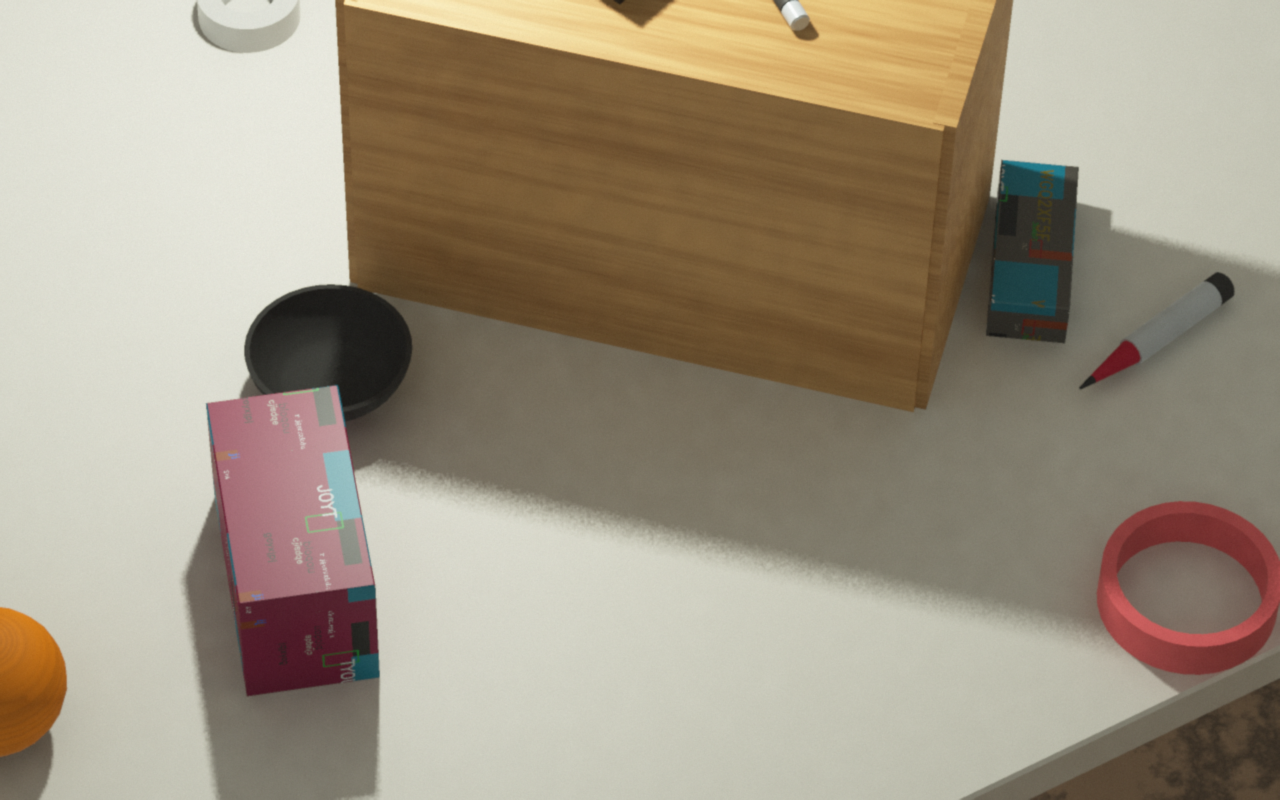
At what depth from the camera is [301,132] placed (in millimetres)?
2409

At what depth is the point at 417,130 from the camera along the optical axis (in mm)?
2228

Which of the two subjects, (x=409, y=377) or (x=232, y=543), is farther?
(x=409, y=377)

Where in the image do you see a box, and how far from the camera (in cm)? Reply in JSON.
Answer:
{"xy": [1033, 251], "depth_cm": 232.5}

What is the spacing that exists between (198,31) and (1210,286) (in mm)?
582

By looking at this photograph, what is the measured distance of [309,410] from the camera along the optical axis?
2187mm

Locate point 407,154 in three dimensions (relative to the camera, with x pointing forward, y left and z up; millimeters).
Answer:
(2244, 119, 125)

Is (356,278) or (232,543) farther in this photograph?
(356,278)

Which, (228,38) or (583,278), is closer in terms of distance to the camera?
(583,278)

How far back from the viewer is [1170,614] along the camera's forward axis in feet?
7.258

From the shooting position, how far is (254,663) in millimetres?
2149

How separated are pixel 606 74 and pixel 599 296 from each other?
169 millimetres

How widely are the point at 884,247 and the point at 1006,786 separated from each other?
276 millimetres

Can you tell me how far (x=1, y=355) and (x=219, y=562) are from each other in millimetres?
182

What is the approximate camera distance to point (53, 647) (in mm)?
2125

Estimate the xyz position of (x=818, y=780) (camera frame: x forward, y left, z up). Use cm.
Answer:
(214.5, -8.7, -18.6)

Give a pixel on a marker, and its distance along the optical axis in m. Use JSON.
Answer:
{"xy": [1166, 326], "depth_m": 2.313}

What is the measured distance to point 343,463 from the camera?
7.106ft

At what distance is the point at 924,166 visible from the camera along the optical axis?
214.7 centimetres
